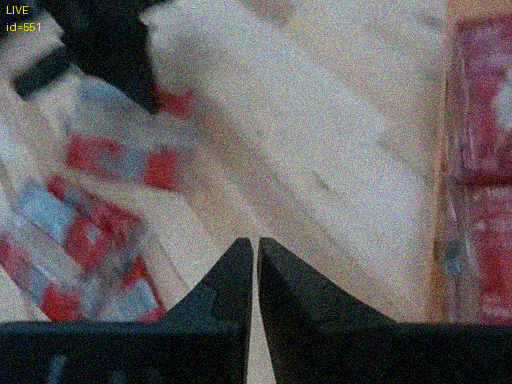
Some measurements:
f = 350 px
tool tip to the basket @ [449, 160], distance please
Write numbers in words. one hundred seventy-six millimetres
